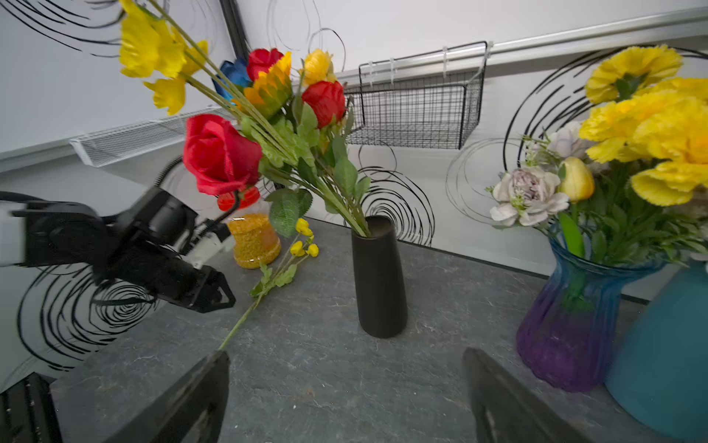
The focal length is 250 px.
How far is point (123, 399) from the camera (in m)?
0.450
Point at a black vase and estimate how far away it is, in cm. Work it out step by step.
Position in the image: (382, 306)
Edge pixels: (371, 216), (385, 337)
Span in the image = sqrt((385 - 371)**2 + (337 - 216)**2) = 122 px
True span ~ 21.4 cm
Depth = focal length * true span / span in the image = 250 * 21.4 / 122 = 43.9 cm
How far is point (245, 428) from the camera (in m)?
0.384
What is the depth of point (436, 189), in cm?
64.3
